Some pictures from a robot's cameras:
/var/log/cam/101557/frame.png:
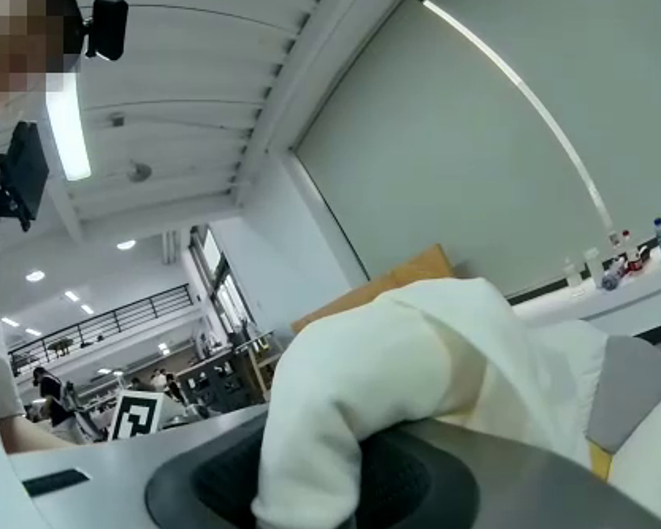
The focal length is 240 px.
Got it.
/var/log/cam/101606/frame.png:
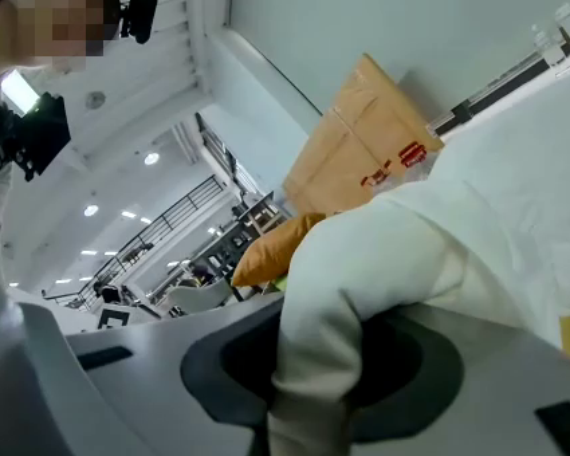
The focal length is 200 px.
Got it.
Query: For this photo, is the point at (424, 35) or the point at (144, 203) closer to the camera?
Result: point at (424, 35)
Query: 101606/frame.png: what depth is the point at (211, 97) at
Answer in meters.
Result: 2.66
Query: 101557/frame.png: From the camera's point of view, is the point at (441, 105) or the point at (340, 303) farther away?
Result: point at (340, 303)
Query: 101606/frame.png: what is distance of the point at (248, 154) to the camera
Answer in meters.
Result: 3.18
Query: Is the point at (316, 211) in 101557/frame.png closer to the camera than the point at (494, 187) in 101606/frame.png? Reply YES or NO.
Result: NO
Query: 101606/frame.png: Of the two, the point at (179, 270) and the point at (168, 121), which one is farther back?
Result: point at (179, 270)
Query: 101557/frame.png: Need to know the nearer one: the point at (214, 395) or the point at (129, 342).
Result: point at (214, 395)
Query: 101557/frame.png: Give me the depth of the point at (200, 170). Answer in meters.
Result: 2.51
